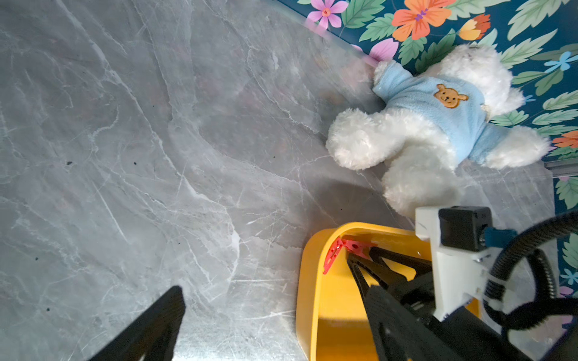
the red clothespin at column 356, row 247 left/right of gripper: right
the white plush bear at column 430, row 129 lateral offset from the fingertips: right 19.6 cm
the white plush bear at column 430, row 129 forward distance from tips along the gripper's pointing direction: 19.9 cm
